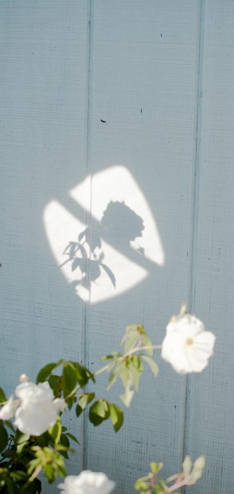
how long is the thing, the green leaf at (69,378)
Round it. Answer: ~5 centimeters
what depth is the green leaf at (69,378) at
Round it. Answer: ~114 centimeters
